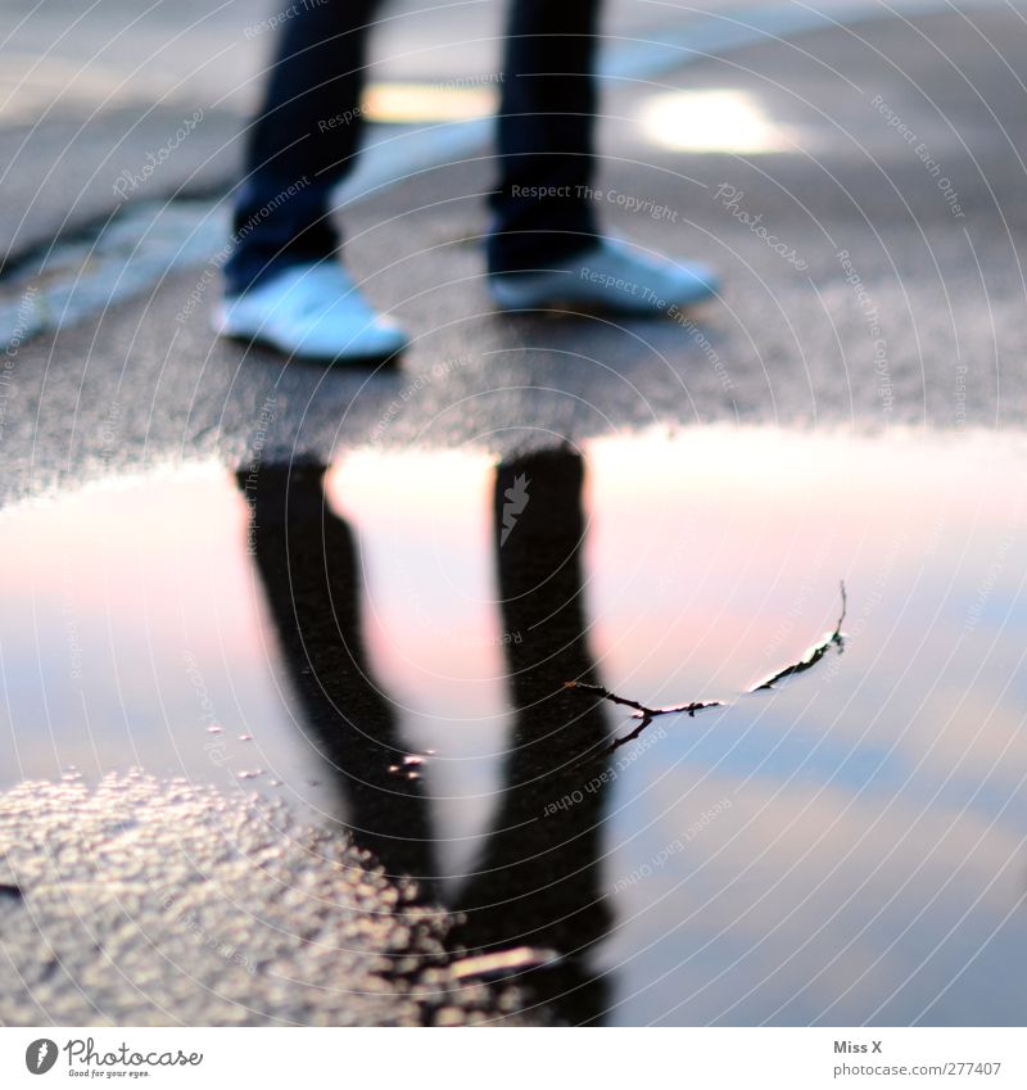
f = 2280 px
Relative to the camera, the white sneaker at (605,283) sits at a depth of 2.56 meters.
The estimate for the length of the white sneaker at (605,283) is 0.25 meters.
In camera coordinates, the twig in water at (706,704) has a depth of 1.65 meters.
